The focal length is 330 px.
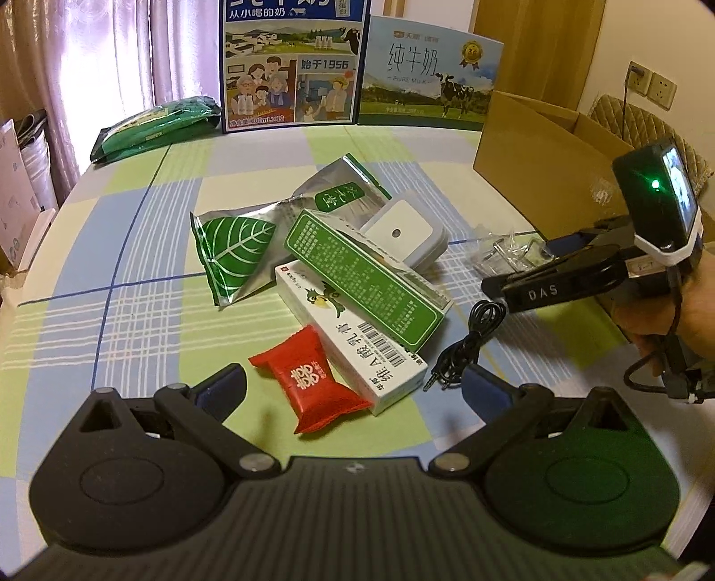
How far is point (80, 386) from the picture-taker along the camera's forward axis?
17.0 centimetres

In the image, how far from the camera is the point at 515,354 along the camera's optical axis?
236 millimetres

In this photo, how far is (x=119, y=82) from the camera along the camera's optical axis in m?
0.88

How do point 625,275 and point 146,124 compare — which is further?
point 146,124

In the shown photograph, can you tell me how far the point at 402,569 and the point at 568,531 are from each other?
0.092 feet

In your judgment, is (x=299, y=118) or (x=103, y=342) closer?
(x=103, y=342)

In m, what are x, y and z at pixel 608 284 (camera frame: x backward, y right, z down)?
(-0.159, 0.152, -0.001)

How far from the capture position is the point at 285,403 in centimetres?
19.3

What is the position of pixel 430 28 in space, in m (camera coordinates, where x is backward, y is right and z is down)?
(-0.418, 0.122, -0.423)

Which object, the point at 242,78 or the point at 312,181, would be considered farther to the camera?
the point at 242,78

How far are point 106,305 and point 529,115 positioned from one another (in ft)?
1.58

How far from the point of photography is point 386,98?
0.50m

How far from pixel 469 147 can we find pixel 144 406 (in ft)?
1.90

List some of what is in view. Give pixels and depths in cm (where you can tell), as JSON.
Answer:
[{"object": "red candy wrapper", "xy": [313, 389], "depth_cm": 17.8}, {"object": "coiled cable", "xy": [469, 349]}, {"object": "white ointment box", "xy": [353, 353], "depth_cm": 19.4}, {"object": "checked table", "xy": [148, 250], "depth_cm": 27.0}, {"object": "long green medicine box", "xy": [364, 286], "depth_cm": 20.4}, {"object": "silver foil pouch", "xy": [237, 250], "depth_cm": 24.5}]

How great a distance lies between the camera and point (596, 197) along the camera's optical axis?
0.26 meters

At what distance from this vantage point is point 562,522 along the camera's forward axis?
0.122 feet

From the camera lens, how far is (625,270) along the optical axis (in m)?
0.15

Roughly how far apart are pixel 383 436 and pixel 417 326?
0.07m
